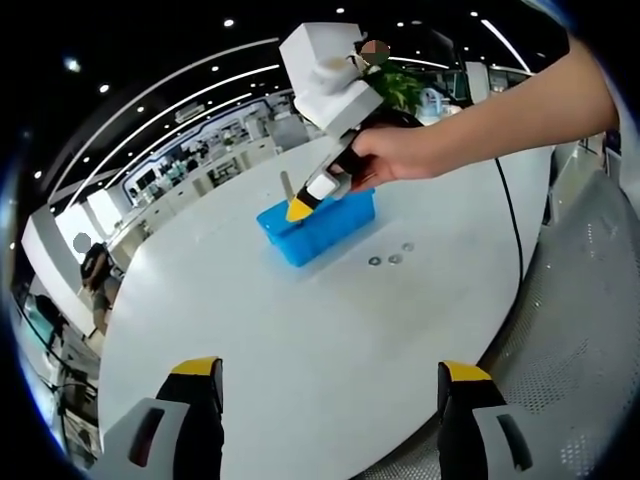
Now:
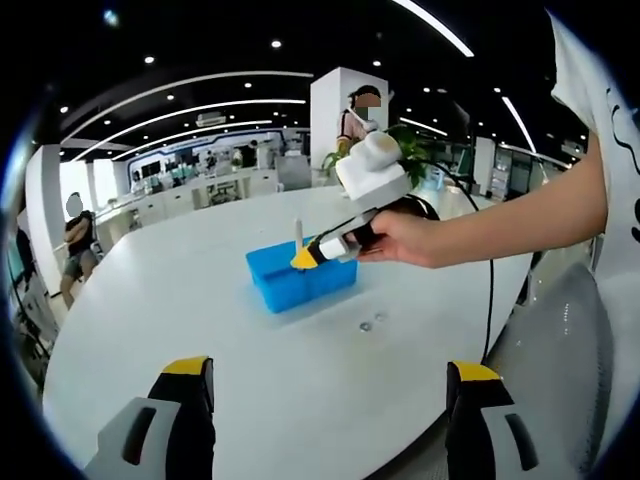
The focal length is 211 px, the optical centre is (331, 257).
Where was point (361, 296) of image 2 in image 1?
[383, 230]
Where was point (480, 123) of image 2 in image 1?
[465, 48]
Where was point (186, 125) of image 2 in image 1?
[166, 126]
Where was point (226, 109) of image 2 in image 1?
[201, 97]
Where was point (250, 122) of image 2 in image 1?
[230, 101]
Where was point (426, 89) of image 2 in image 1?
[400, 24]
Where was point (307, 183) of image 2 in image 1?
[305, 139]
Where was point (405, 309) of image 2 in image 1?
[429, 235]
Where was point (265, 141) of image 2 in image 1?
[251, 113]
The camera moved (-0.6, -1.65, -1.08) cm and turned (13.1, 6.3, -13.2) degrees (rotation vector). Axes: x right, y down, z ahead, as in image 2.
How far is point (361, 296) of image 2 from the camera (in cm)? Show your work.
Same point in image 1: (383, 230)
Lens distortion: small
Corrected for the turn = (383, 230) rotated by (-13.1, -6.3, 13.2) degrees = (358, 288)
Shift in y = 288 - 296 = -8 px, too small to triangulate
Estimated depth ≈ 33.5 cm
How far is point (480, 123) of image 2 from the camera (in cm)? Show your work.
Same point in image 1: (465, 48)
Lens distortion: too large to triangulate
Estimated depth ≈ 298.5 cm
